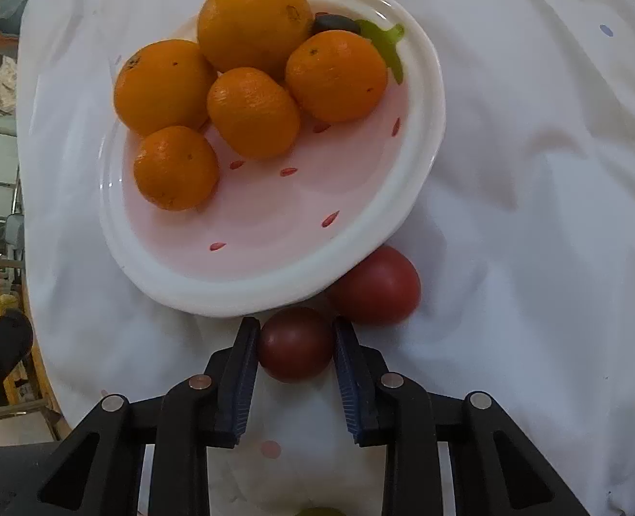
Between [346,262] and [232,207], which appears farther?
[232,207]

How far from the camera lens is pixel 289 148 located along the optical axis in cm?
13.8

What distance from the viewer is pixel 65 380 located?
0.16 metres

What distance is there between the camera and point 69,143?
179 mm

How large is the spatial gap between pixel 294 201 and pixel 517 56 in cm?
13.5

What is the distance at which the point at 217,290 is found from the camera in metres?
0.12

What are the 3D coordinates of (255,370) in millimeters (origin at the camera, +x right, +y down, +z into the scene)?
(-22, 42, 103)

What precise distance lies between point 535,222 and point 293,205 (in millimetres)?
107

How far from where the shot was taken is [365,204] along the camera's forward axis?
0.11 metres

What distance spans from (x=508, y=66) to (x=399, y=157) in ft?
0.26

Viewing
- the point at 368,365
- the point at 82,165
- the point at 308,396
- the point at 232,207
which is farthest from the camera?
the point at 82,165

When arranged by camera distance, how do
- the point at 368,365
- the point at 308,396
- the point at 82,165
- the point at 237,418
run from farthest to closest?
the point at 82,165 > the point at 308,396 > the point at 368,365 > the point at 237,418

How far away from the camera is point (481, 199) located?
0.11m

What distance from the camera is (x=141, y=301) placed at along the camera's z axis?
0.15m

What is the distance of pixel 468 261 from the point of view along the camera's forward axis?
10.8cm

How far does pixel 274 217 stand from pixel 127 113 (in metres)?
0.10

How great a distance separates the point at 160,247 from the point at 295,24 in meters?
0.13

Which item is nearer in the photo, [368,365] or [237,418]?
[237,418]

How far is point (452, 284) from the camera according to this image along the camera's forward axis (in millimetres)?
109

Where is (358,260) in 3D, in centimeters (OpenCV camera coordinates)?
(1.3, 0.1, 9.7)

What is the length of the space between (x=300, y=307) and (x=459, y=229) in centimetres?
7.4

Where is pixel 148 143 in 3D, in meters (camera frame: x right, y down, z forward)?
(-0.080, -0.054, 0.118)

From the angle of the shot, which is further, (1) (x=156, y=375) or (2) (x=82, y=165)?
(2) (x=82, y=165)
